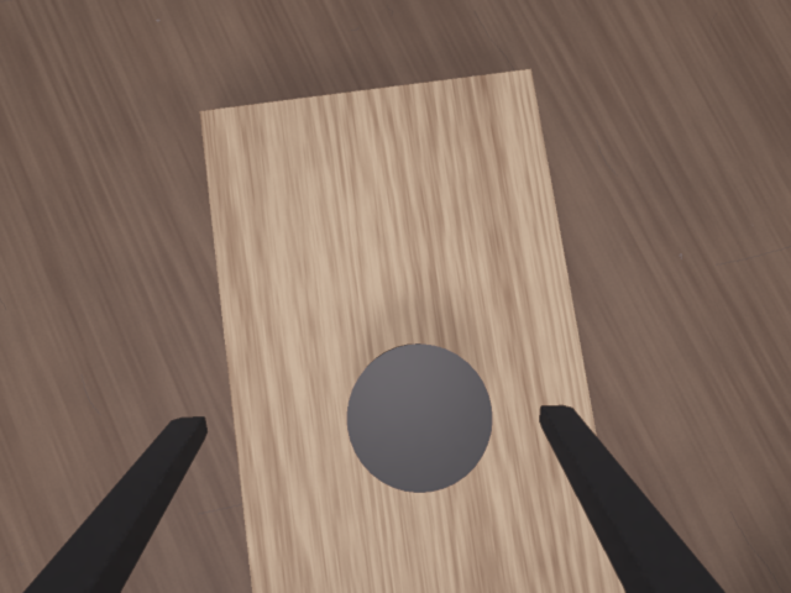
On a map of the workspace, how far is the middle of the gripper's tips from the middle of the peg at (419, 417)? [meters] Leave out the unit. 0.012
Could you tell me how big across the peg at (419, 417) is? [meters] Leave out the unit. 0.037
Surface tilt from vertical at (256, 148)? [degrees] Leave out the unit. 90
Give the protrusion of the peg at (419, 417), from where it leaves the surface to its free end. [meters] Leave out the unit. 0.012
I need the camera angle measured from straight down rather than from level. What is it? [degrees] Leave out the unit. 5
